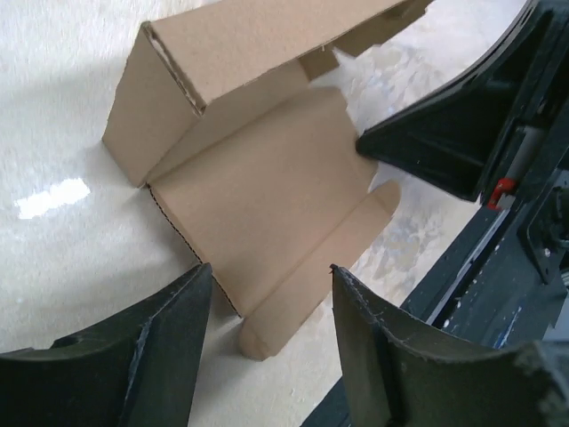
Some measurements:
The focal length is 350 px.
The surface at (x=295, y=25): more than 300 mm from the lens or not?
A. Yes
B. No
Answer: B
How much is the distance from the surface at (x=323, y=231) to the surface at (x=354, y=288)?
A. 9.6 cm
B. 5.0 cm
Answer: A
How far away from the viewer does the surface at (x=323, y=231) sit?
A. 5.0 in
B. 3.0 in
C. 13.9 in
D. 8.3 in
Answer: D
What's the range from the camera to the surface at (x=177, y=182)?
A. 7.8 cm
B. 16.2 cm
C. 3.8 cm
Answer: B
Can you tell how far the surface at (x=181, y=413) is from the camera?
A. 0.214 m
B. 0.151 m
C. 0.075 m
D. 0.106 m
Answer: D
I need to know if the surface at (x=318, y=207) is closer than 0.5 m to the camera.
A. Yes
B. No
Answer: A
